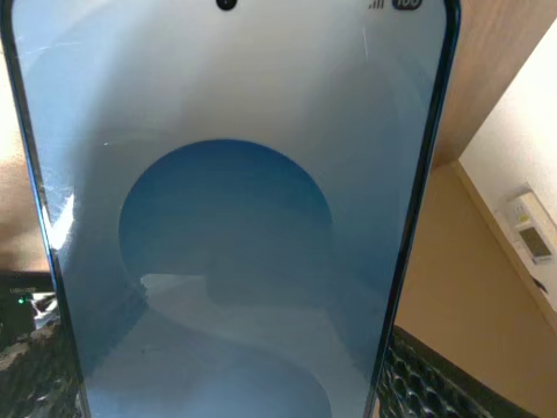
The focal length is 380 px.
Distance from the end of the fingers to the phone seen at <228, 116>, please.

57mm

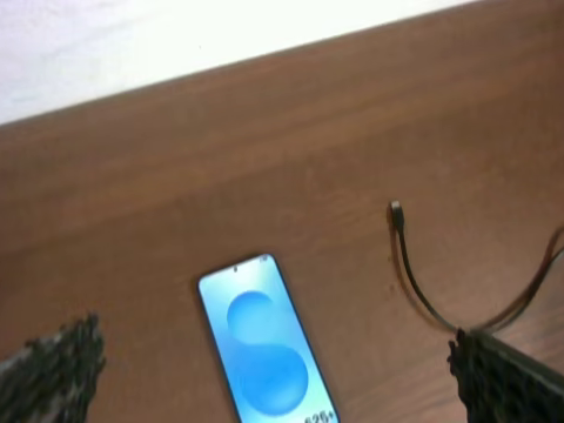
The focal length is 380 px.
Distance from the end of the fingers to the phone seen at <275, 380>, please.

247mm

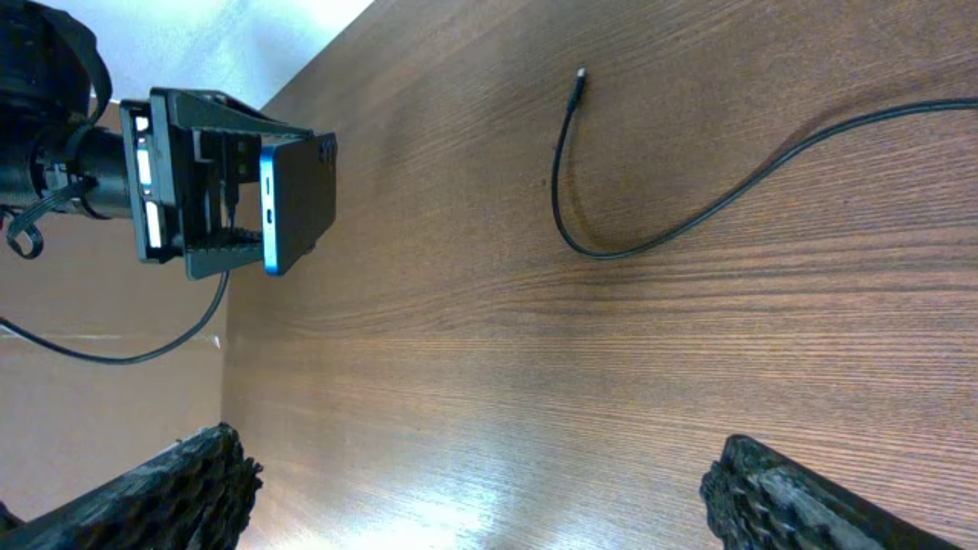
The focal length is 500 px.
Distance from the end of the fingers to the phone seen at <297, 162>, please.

257mm

